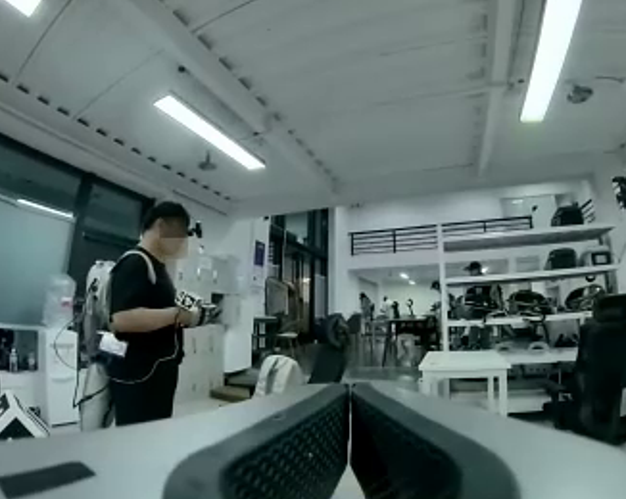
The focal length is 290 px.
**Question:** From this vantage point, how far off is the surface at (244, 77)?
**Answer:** I'd say 7.3 feet.

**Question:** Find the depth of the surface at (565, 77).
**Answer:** About 5.5 feet.

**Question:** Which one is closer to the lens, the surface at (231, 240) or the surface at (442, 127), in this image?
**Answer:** Should be the surface at (442, 127).

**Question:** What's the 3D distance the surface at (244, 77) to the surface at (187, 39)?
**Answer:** Approximately 1.9 feet.

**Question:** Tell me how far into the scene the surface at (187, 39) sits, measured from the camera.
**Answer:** Around 5.7 feet.

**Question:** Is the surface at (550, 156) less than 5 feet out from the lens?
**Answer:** Nope

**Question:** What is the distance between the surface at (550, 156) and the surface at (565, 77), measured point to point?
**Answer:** My estimate is 4.9 feet.

